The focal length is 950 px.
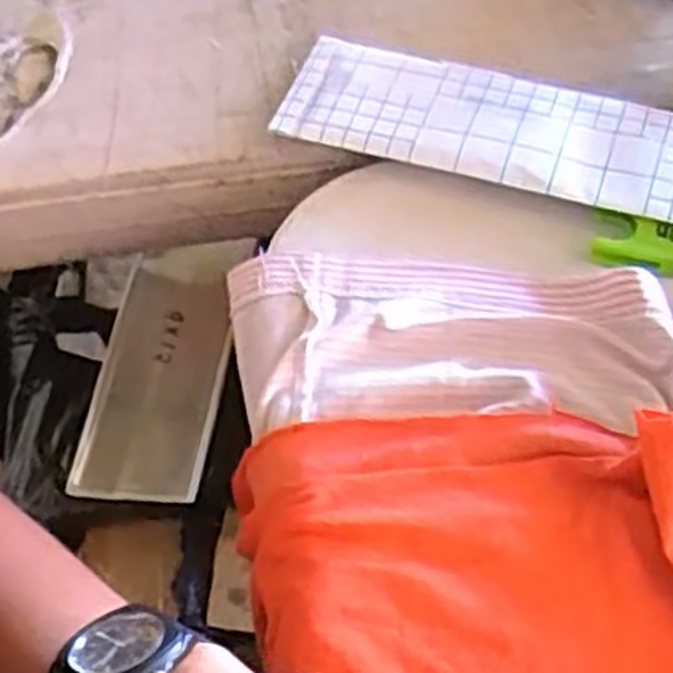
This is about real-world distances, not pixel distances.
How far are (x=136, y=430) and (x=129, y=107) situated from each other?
1.988 feet

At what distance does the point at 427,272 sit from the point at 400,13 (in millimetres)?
150

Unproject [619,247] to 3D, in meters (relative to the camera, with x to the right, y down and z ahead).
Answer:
(0.115, -0.035, 0.385)

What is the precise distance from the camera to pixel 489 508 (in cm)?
32.1

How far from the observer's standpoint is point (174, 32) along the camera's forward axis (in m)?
0.47

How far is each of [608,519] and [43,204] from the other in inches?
10.81

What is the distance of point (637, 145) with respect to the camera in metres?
0.41

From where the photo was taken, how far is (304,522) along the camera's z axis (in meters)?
0.32

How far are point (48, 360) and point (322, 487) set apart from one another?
22.98 inches

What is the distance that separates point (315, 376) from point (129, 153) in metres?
0.14

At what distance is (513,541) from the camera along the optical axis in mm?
314

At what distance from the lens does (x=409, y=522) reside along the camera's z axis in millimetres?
317

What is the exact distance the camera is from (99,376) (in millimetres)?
857

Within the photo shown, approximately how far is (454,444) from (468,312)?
0.201 feet

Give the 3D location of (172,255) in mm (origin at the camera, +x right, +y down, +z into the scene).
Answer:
(-156, -73, 948)

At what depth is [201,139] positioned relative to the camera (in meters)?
0.43

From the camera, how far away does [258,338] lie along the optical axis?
38.1 cm

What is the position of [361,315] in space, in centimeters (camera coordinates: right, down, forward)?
(1.0, -0.6, 37.2)
